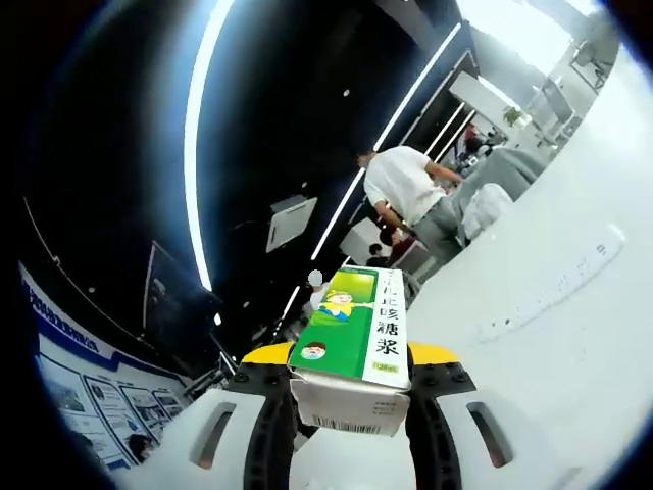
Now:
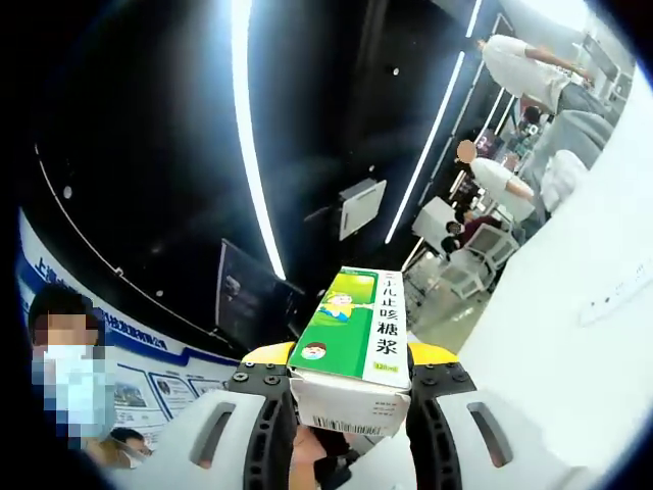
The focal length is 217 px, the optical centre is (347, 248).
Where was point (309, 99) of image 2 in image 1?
[258, 107]
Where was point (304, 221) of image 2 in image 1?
[233, 229]
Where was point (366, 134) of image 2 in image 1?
[305, 149]
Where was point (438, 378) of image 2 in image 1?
on the gripper
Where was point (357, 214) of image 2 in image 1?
[285, 229]
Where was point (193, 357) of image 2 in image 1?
[122, 363]
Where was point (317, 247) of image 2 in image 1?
[243, 257]
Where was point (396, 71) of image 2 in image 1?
[346, 92]
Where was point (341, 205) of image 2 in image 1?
[270, 218]
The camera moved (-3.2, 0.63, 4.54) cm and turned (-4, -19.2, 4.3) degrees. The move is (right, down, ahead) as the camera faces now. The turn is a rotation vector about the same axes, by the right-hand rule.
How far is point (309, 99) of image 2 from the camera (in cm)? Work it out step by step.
Same point in image 1: (258, 107)
Lens distortion: too large to triangulate
Depth by eye ≈ 188.0 cm
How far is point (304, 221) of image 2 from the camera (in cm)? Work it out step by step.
Same point in image 1: (233, 229)
Lens distortion: too large to triangulate
Depth by eye ≈ 315.7 cm
